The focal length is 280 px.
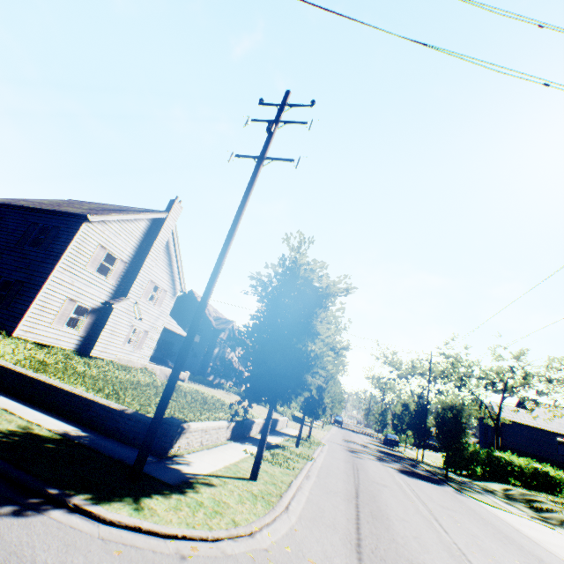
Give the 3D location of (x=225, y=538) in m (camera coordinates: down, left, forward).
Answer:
(4.16, 0.92, 4.56)

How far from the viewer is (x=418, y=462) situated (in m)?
28.6

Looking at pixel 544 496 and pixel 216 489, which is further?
pixel 544 496

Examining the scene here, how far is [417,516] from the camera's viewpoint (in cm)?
948

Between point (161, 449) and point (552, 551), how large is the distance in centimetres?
1426

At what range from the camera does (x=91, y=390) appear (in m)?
12.6

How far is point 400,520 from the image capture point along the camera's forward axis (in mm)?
8586

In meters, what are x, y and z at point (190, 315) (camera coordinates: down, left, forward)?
(4.75, 13.12, 40.56)

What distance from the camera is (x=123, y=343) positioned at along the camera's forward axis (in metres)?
19.9

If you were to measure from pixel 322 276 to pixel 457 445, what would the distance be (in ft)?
71.7

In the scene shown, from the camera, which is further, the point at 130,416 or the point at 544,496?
the point at 544,496

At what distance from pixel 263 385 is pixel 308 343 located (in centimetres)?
183

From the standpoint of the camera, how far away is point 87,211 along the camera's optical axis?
17.4 metres

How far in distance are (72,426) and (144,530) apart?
17.1ft

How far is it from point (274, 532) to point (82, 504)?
344cm

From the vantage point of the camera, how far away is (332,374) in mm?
16078

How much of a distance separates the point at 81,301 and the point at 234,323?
1033 inches

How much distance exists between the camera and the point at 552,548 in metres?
10.6

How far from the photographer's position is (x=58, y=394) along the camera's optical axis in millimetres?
8898

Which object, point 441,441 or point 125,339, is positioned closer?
point 125,339

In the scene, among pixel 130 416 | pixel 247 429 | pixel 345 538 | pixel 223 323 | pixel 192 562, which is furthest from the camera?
pixel 223 323

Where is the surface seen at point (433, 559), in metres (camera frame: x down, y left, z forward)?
(6.38, -3.48, 6.49)

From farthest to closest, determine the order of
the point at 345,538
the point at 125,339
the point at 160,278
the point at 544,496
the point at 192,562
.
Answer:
the point at 544,496 > the point at 160,278 > the point at 125,339 > the point at 345,538 > the point at 192,562
